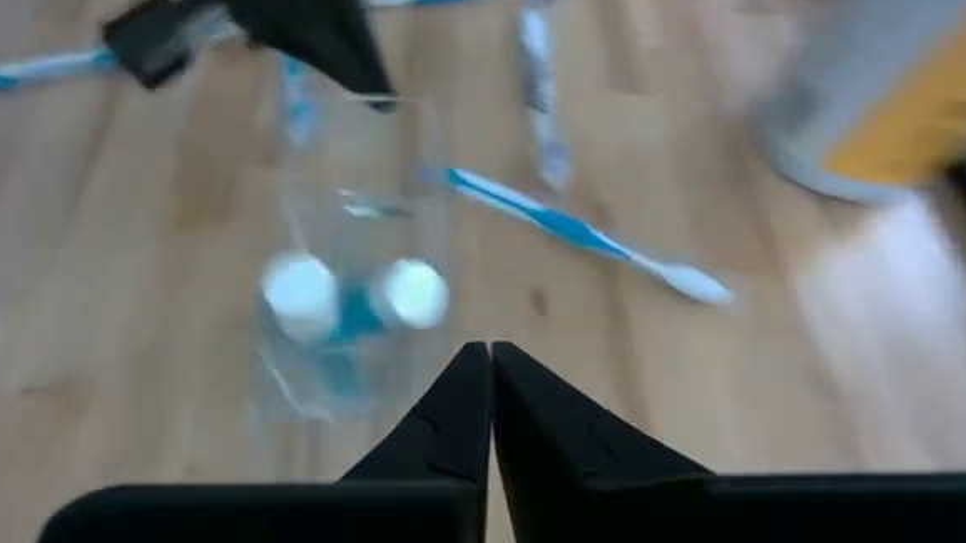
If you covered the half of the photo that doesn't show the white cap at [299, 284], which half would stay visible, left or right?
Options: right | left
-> left
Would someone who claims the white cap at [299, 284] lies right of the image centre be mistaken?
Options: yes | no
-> yes
